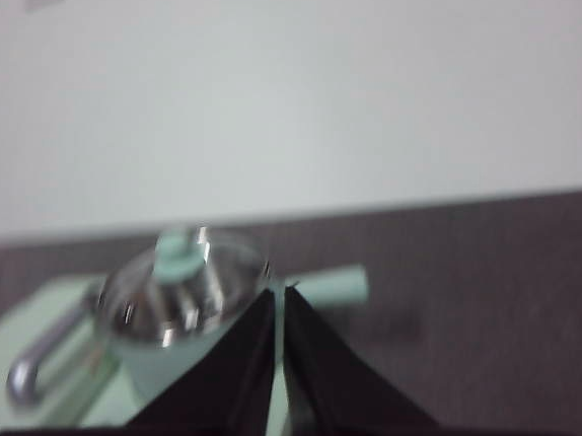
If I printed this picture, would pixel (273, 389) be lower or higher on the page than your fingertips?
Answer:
lower
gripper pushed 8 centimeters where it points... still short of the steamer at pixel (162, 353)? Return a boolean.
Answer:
true
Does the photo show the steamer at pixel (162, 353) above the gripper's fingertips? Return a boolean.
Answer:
false
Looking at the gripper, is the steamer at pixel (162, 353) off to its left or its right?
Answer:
left
